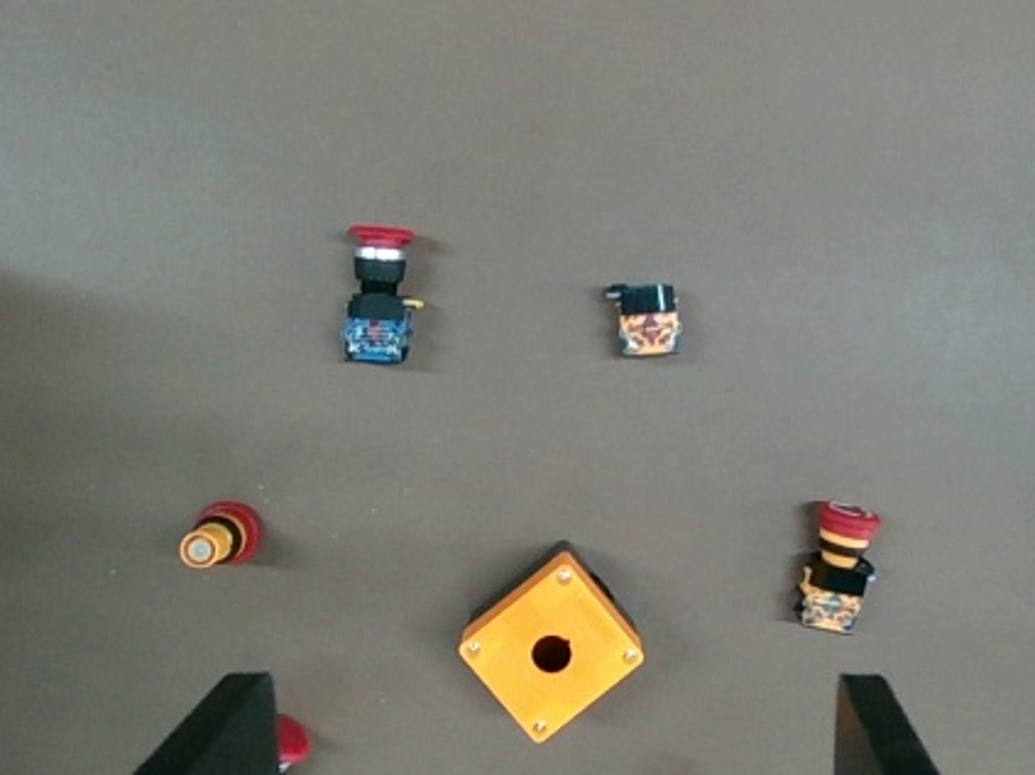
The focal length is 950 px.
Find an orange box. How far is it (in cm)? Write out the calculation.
Location: (556, 641)
Endpoints: (495, 693), (611, 595)
Size in the image = √((611 - 495)² + (693 - 595)²) = 152 px
Physical size ≈ 8.4 cm
Depth = focal length · physical size / size in the image = 950 · 8.4 / 152 = 52.5 cm
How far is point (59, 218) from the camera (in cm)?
55.6
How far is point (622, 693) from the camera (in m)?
0.595
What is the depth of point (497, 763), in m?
0.592
